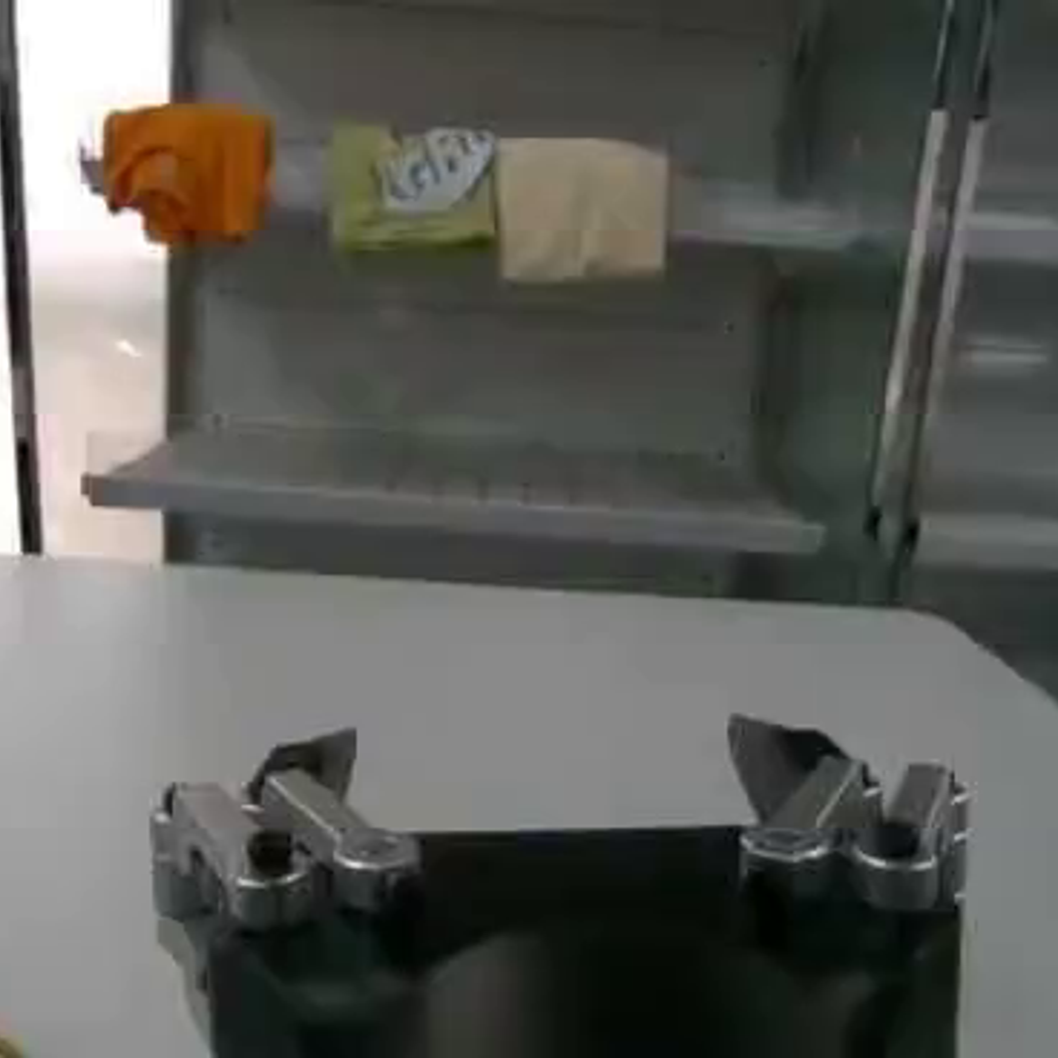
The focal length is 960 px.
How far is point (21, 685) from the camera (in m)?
0.436
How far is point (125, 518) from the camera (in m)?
1.702
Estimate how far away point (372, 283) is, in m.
1.447
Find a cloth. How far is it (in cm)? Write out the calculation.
Location: (585, 188)
Endpoints: (498, 209), (668, 209)
Size in pixels = 668 - 498 = 170 px
Real size ~ 19.2 cm
Distance from the camera = focal length * real size / size in pixels = 960 * 19.2 / 170 = 108.4 cm
